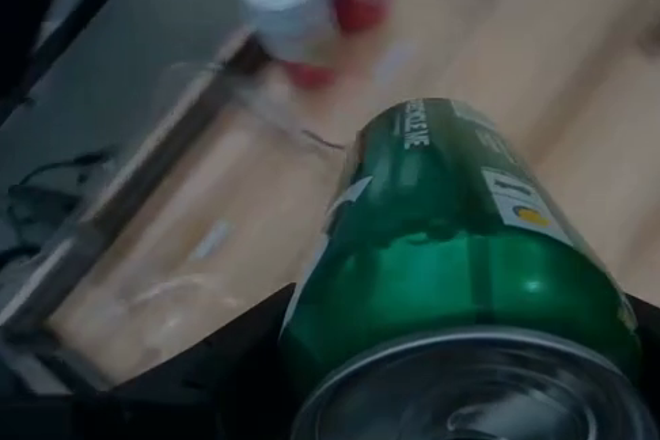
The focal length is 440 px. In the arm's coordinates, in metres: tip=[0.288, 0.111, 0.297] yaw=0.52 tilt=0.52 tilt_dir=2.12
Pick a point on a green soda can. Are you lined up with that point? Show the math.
Green soda can: pixel (459, 340)
Where the gripper would land: (431, 303)
Error right in the picture ≈ 0.001 m
Error up in the picture ≈ -0.005 m
Picture right, in the arm's axes = (cos(yaw), sin(yaw)) = (cos(0.52), sin(0.52)) = (0.868, 0.497)
Picture up, in the arm's axes = (-sin(yaw), cos(yaw)) = (-0.497, 0.868)
Move = error right × picture right + error up × picture up = 0.001 × (0.868, 0.497) + (-0.005) × (-0.497, 0.868) = (0.003, -0.004) m
Goal = tip + move = (0.288, 0.111) + (0.003, -0.004) = (0.291, 0.107) m
Distance to move = √(0.003² + (-0.004)²) = 0.005 m
Lined up (within 0.02 m)? 0.005 < 0.02, so yes
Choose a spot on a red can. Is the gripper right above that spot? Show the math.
Red can: pixel (353, 3)
Where the gripper would land: (431, 303)
Error right in the picture ≈ -0.046 m
Error up in the picture ≈ 0.248 m
Picture right, in the arm's axes = (cos(yaw), sin(yaw)) = (cos(0.52), sin(0.52)) = (0.868, 0.497)
Picture up, in the arm's axes = (-sin(yaw), cos(yaw)) = (-0.497, 0.868)
Move = error right × picture right + error up × picture up = -0.046 × (0.868, 0.497) + 0.248 × (-0.497, 0.868) = (-0.163, 0.192) m
Goal = tip + move = (0.288, 0.111) + (-0.163, 0.192) = (0.125, 0.303) m
Distance to move = √((-0.163)² + 0.192²) = 0.252 m
Lined up (within 0.02 m)? 0.252 ≥ 0.02, so no
